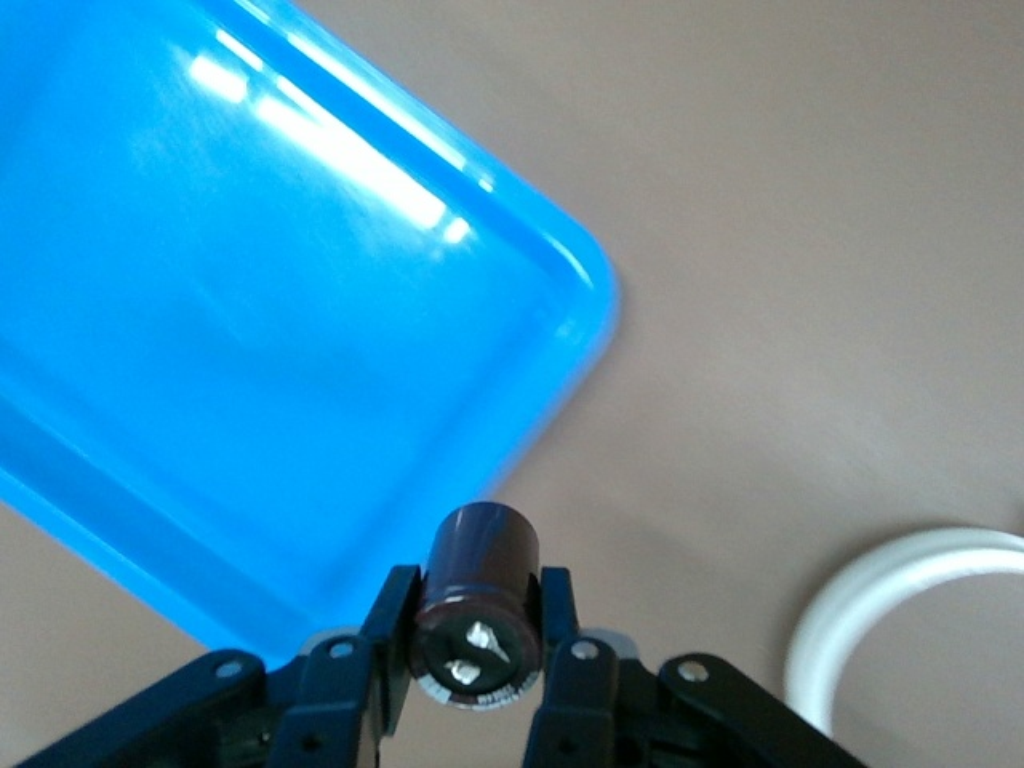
Would the capacitor make it through a 40 millimetres-wide passage?
Yes.
The length of the capacitor is what? Give it in millimetres. Roughly is fine.
49
what depth is the capacitor at
Give it in millimetres. Roughly is fine.
141
